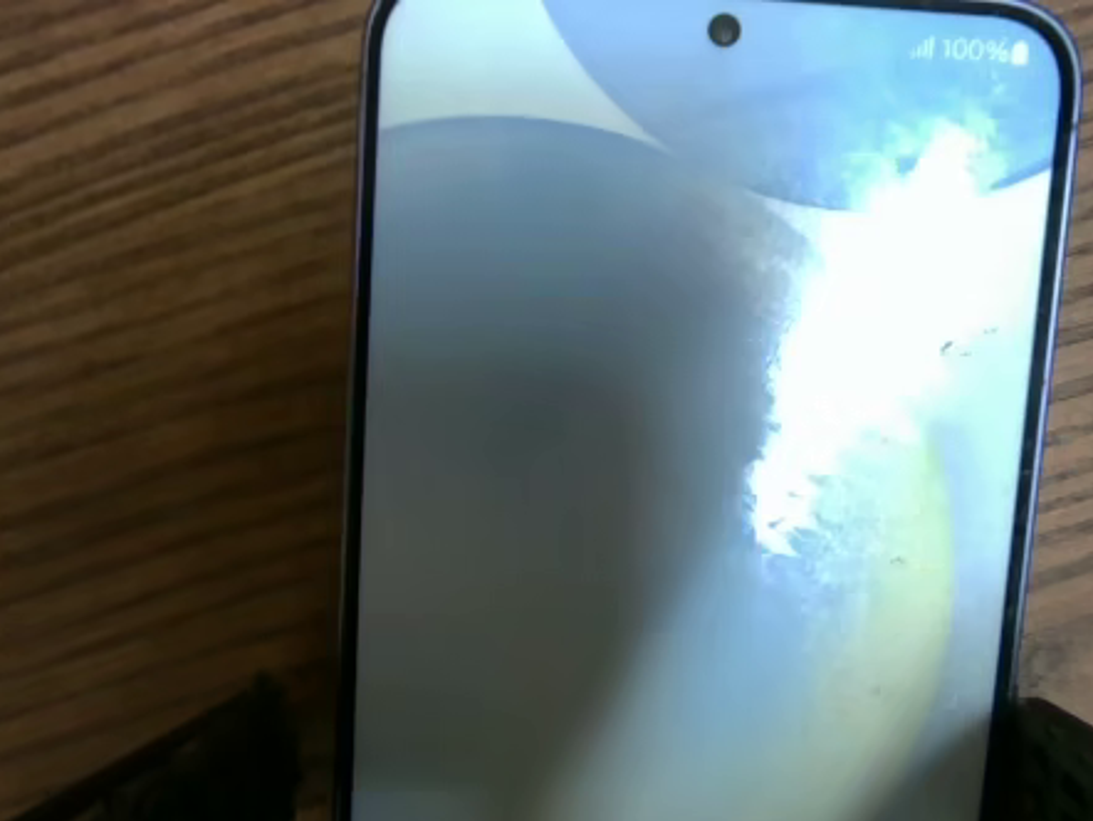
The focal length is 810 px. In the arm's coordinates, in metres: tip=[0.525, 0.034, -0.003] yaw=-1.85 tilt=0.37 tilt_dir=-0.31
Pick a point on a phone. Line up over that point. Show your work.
Phone: pixel (710, 208)
Where the gripper would land: (636, 731)
Gap right in the image ≈ 0.007 m
Gap up in the image ≈ 0.059 m
Image right, in the arm's axes = (cos(yaw), sin(yaw)) = (cos(-1.85), sin(-1.85)) = (-0.276, -0.961)
Image up, in the arm's axes = (-sin(yaw), cos(yaw)) = (0.961, -0.276)
Move = gap right · image right + gap up · image up = 0.007 · (-0.276, -0.961) + 0.059 · (0.961, -0.276) = (0.055, -0.023) m
New position = tip + move = (0.525, 0.034) + (0.055, -0.023) = (0.580, 0.011) m
Length of the move = √(0.055² + (-0.023)²) = 0.060 m
Already lined up (within 0.02 m)? 0.060 ≥ 0.02, so no
